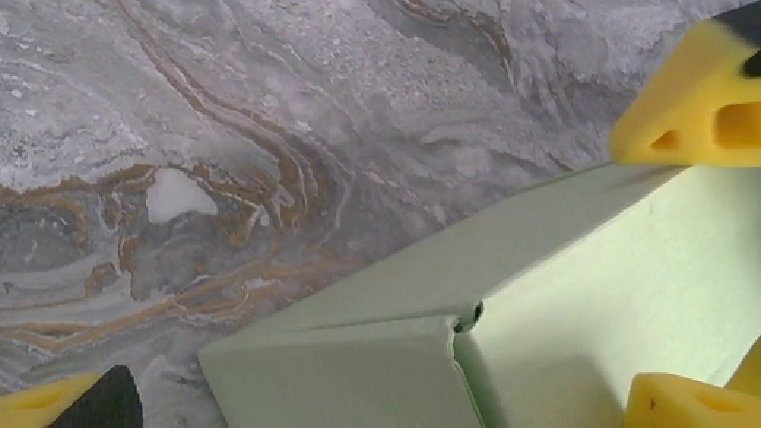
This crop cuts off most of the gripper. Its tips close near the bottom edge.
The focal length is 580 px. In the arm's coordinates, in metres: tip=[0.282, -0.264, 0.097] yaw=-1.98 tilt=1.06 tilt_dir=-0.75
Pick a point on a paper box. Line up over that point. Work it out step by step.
Paper box: at (438, 396)
Going straight down, the gripper lands at: (374, 407)
Offset right in the picture ≈ 0.004 m
Offset up in the picture ≈ 0.001 m
Picture right, in the arm's axes = (cos(yaw), sin(yaw)) = (cos(-1.98), sin(-1.98)) = (-0.398, -0.917)
Picture up, in the arm's axes = (-sin(yaw), cos(yaw)) = (0.917, -0.398)
Move = offset right * picture right + offset up * picture up = 0.004 * (-0.398, -0.917) + 0.001 * (0.917, -0.398) = (-0.001, -0.004) m
Target = tip + move = (0.282, -0.264) + (-0.001, -0.004) = (0.281, -0.268) m
Length of the move = sqrt((-0.001)^2 + (-0.004)^2) = 0.004 m
Lined up before the move (within 0.02 m)? 0.004 < 0.02, so yes
